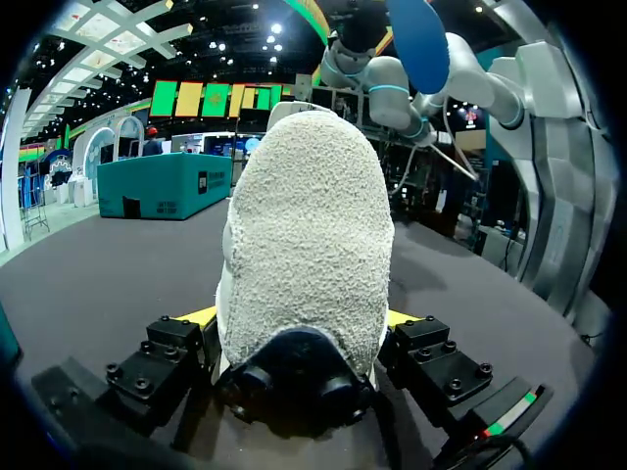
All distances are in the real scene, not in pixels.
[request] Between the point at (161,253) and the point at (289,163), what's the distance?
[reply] 0.254 metres
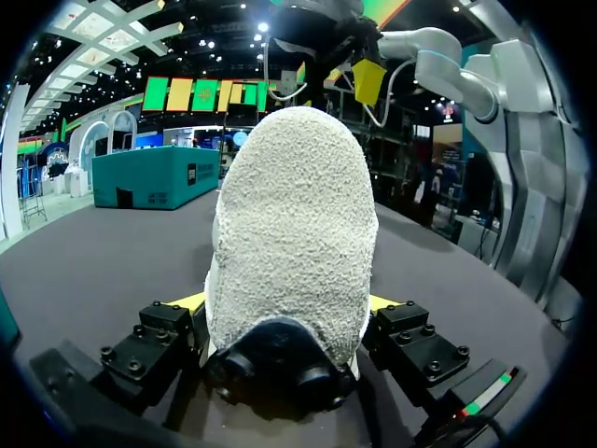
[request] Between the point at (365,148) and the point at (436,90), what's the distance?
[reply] 2.136 metres
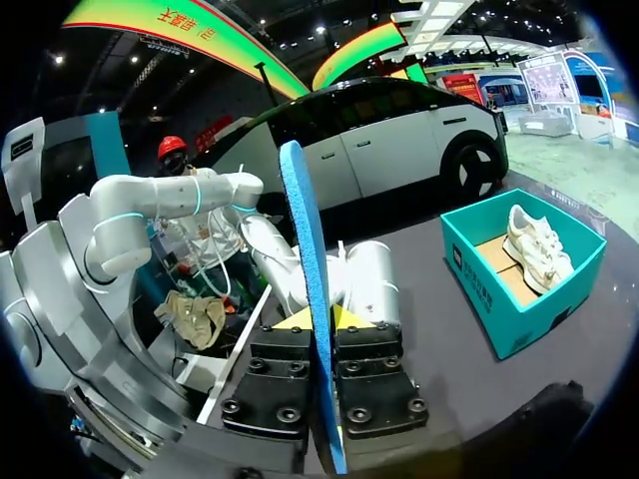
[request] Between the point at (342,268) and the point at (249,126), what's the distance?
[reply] 2.677 metres
